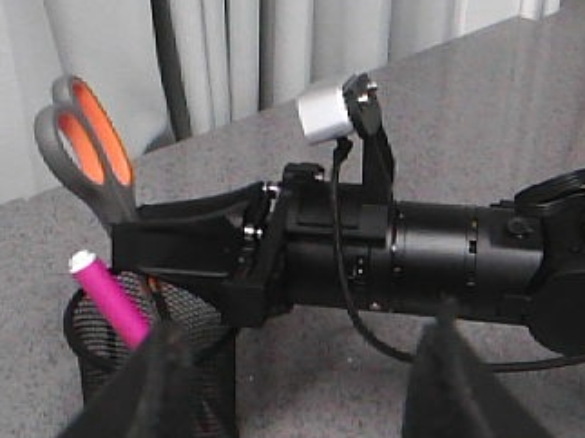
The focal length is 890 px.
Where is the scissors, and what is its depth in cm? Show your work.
Position in the image: (76, 136)
Opposite edges: (51, 87), (118, 222)
Apparent size = sqrt((118 - 51)^2 + (222 - 87)^2) = 151 px
Real size ≈ 7.1 cm
Depth = focal length * real size / apparent size = 890 * 7.1 / 151 = 41.8 cm
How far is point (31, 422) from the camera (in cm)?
50.4
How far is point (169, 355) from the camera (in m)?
0.11
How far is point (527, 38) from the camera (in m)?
1.05
